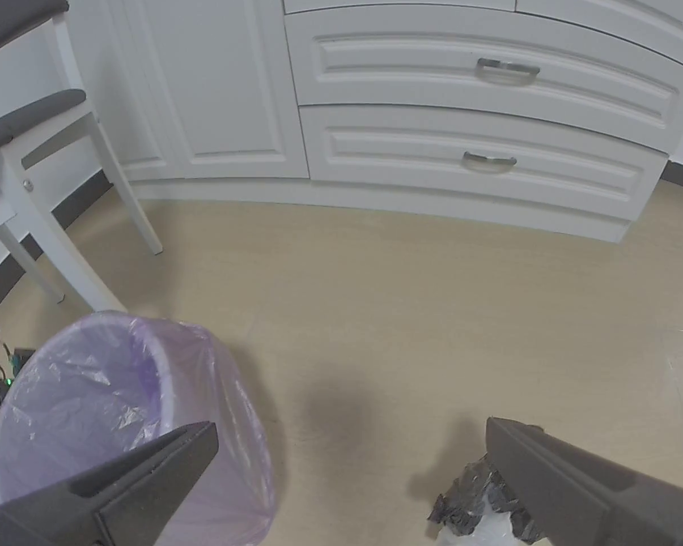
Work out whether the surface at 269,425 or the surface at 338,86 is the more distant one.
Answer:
That would be the surface at 338,86.
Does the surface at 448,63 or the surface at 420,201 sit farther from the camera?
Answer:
The surface at 420,201 is further away.
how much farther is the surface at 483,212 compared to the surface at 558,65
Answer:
That's about 275 mm.
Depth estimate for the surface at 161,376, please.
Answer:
That's 195 mm.
